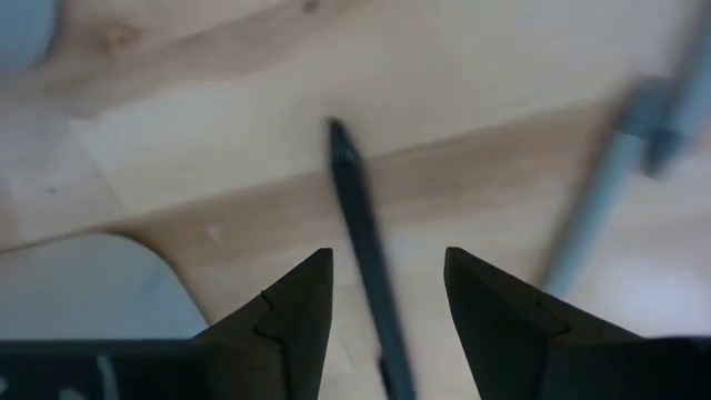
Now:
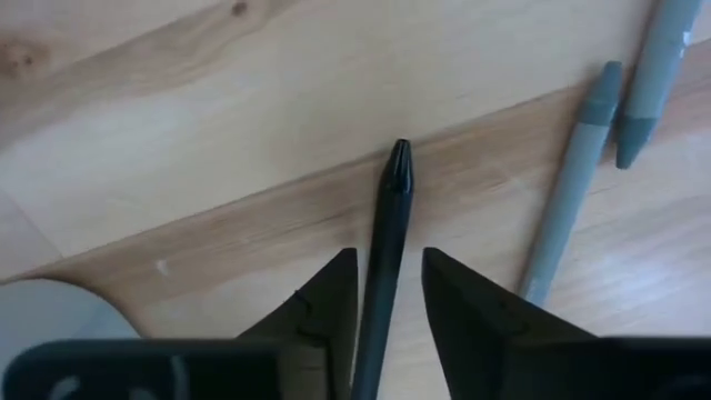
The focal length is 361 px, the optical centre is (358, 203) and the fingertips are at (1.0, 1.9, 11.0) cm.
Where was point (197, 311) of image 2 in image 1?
[239, 278]
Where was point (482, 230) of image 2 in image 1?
[510, 226]
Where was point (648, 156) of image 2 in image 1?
[681, 168]
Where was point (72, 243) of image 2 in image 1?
[138, 205]
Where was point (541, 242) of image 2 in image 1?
[568, 240]
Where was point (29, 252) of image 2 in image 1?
[101, 209]
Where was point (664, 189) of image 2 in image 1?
[695, 201]
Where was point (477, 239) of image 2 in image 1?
[500, 235]
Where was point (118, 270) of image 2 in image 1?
[175, 231]
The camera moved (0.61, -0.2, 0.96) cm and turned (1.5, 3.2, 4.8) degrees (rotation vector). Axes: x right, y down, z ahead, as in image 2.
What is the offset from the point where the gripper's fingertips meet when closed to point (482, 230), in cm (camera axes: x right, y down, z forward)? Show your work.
Same point in image 1: (510, 226)
Lens distortion: small
Without the rotation = (510, 226) rotated by (-1.5, -3.2, -4.8) degrees = (489, 223)
Disparity in x = 489 - 482 = 7 px, too small to triangulate
Depth ≈ 11.5 cm
Right of the camera = (x - centre x) × depth / focal length = (482 - 358) × 11.5 / 361 = 4.0 cm
Down from the camera = (y - centre y) × depth / focal length = (230 - 203) × 11.5 / 361 = 0.9 cm
Offset = (right, down, depth) - fingertips = (4.0, 0.9, 11.5) - (1.0, 1.9, 11.0) = (3.0, -1.0, 0.5) cm
Between the fingers? maybe
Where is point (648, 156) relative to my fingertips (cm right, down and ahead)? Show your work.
Same point in image 1: (681, 168)
Lens distortion: small
Without the rotation = (681, 168) rotated by (-1.5, -3.2, -4.8) degrees = (642, 154)
Disparity in x = 642 - 648 = -6 px, too small to triangulate
Depth ≈ 10.6 cm
Right of the camera = (x - centre x) × depth / focal length = (648 - 358) × 10.6 / 361 = 8.5 cm
Down from the camera = (y - centre y) × depth / focal length = (156 - 203) × 10.6 / 361 = -1.4 cm
Offset = (right, down, depth) - fingertips = (8.5, -1.4, 10.6) - (1.0, 1.9, 11.0) = (7.5, -3.3, -0.4) cm
Between the fingers? no
